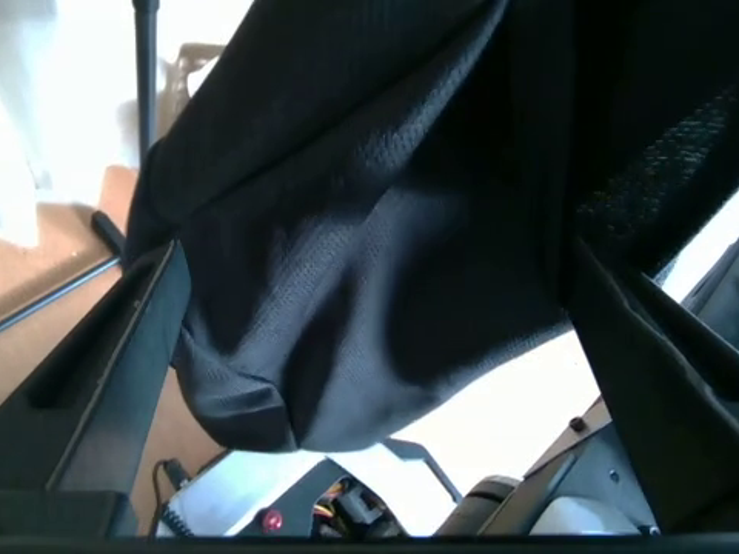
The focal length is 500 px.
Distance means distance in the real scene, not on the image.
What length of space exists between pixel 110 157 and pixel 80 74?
370 mm

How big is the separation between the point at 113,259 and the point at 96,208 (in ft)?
0.496

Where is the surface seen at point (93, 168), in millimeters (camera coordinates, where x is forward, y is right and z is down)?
(1041, -598, -235)

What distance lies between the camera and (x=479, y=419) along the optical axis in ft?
4.140

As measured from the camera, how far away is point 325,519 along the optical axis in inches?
32.02

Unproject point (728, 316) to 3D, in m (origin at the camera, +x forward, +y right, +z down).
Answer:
(0.393, 0.271, 0.030)

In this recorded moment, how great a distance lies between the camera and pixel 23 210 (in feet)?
3.241

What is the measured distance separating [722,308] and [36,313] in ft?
3.666

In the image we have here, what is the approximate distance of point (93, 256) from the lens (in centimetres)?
107.7

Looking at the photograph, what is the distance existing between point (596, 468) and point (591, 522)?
0.036 meters

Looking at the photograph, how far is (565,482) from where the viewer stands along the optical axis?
0.314 m

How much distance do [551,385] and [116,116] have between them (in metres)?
1.275

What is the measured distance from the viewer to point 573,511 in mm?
300

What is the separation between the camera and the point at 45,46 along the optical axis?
712mm

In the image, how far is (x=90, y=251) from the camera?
107.7 centimetres

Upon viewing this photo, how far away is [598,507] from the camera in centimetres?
30.8

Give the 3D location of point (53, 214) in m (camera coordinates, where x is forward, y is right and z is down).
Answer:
(1.082, -0.716, -0.142)

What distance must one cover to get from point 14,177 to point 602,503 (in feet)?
3.517
